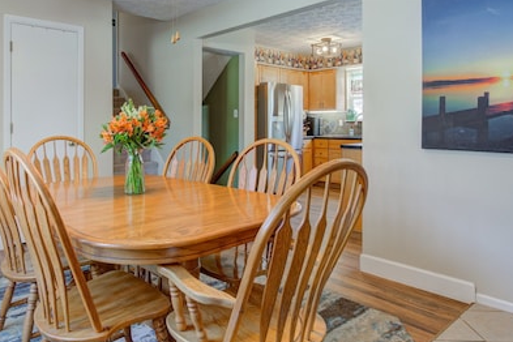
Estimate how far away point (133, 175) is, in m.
1.913
